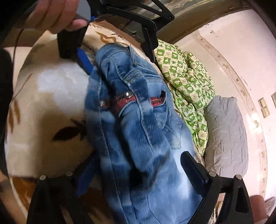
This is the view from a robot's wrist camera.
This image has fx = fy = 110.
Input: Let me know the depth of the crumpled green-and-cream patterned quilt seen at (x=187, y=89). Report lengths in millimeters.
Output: ~425 mm
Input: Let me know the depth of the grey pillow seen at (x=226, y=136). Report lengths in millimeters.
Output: ~412 mm
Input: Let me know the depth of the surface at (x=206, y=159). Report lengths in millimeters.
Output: ~451 mm
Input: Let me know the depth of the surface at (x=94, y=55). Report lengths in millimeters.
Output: ~174 mm
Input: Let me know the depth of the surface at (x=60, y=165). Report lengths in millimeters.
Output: ~77 mm
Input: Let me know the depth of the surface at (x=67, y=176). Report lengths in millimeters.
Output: ~61 mm
